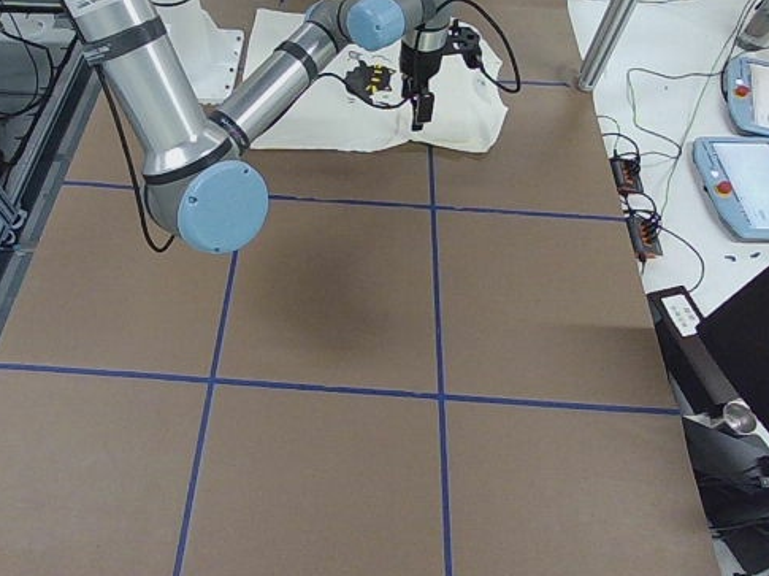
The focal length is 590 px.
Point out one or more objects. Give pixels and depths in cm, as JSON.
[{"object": "orange black connector box", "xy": [628, 176], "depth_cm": 137.7}]
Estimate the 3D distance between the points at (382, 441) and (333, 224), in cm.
43.9
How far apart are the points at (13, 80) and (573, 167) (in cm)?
227.0
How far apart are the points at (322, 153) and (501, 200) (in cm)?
40.3
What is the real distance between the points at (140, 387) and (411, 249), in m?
0.57
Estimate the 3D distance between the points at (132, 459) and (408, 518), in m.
0.45
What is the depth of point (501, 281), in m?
1.13
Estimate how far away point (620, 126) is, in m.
1.50
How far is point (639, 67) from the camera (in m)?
1.64
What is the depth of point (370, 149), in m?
1.33
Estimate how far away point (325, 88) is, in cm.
143.0
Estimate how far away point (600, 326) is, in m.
1.08
